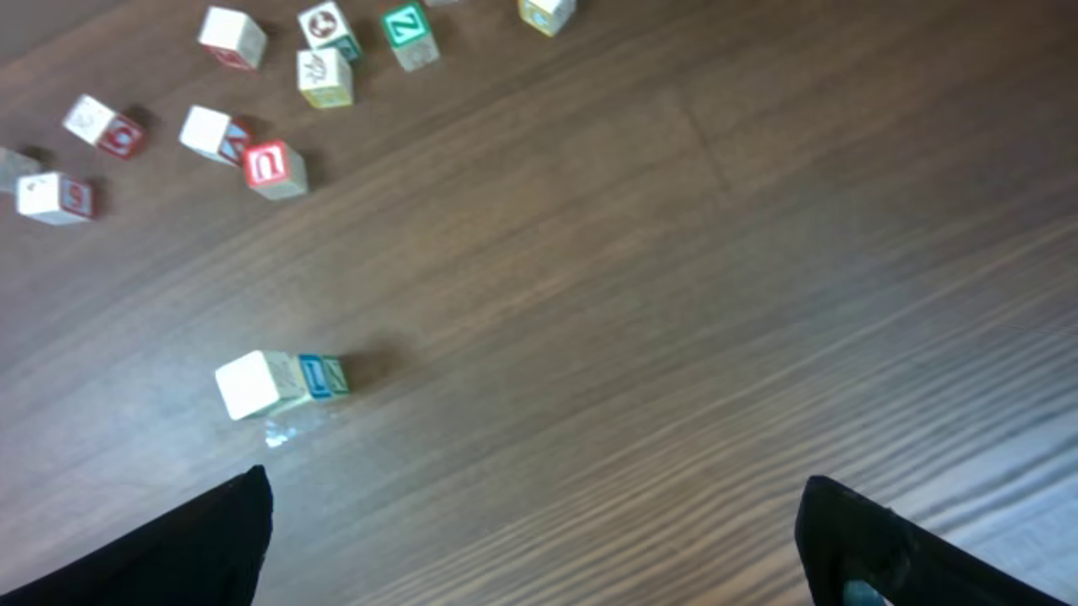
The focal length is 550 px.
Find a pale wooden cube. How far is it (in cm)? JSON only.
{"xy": [54, 201], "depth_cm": 39.7}
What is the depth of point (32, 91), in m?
0.445
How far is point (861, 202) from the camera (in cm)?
38.4
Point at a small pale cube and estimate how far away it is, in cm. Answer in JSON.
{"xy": [233, 36], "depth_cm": 40.5}
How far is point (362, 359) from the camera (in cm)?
39.4
